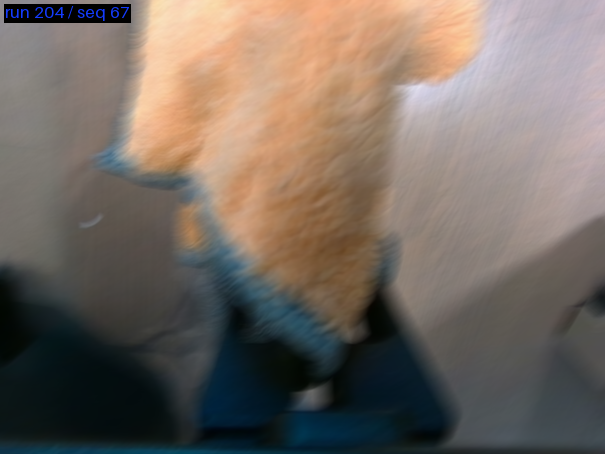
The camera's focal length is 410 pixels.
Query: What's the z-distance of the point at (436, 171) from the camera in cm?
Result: About 41.6 cm
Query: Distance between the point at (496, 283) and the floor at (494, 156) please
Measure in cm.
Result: About 15.2 cm
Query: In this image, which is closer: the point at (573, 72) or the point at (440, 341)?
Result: The point at (573, 72)
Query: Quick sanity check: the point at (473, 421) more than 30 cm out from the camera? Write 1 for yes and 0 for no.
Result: 1
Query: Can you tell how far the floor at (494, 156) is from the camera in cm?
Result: About 41.1 cm
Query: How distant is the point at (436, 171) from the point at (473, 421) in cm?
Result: About 37.4 cm
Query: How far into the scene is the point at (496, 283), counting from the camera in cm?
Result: About 47.7 cm
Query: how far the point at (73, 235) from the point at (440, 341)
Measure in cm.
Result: About 45.7 cm
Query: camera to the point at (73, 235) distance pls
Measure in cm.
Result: About 43.8 cm
